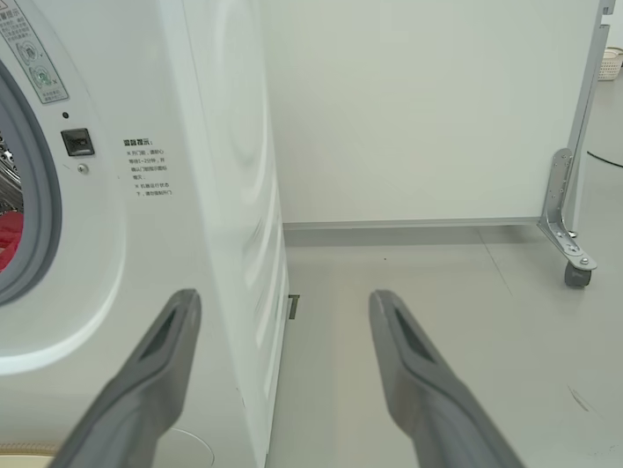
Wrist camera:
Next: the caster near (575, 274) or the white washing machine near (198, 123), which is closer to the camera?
The white washing machine
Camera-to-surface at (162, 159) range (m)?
Roughly 0.330m
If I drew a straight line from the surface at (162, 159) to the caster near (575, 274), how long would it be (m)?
Roughly 0.854m
